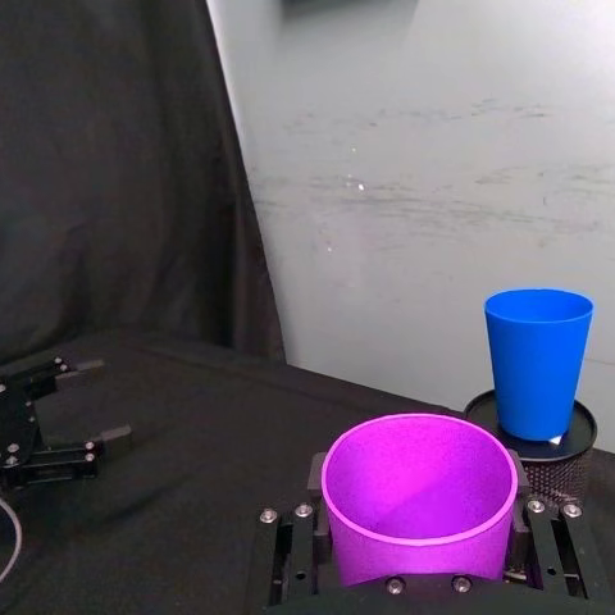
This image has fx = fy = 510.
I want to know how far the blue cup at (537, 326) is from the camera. 10.8 in from the camera.
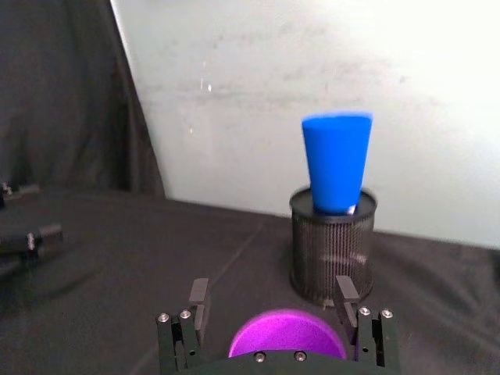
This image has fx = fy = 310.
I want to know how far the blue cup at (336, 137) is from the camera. 10.1 in from the camera.
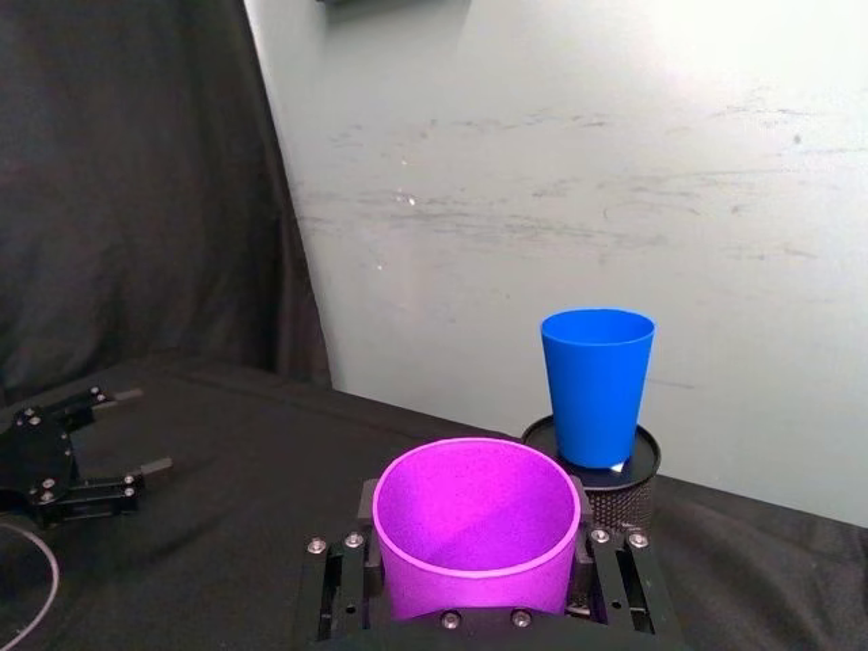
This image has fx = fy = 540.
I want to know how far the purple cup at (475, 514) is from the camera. 6.4 in from the camera.
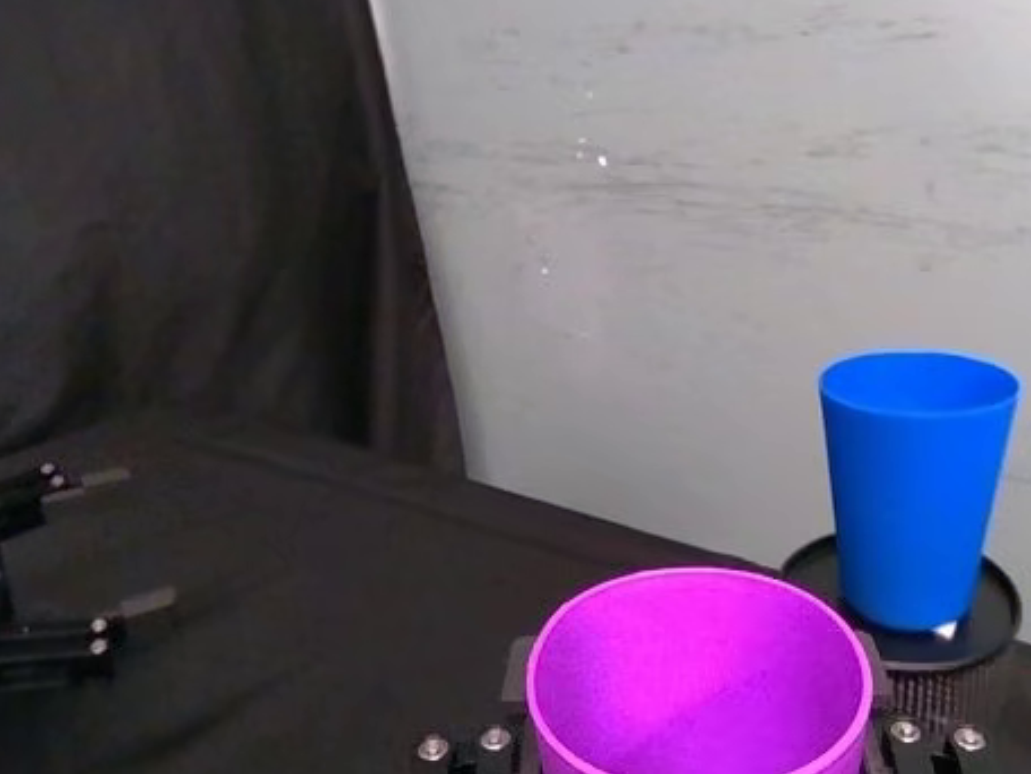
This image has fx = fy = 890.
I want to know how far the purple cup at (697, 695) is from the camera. 6.4 in from the camera.
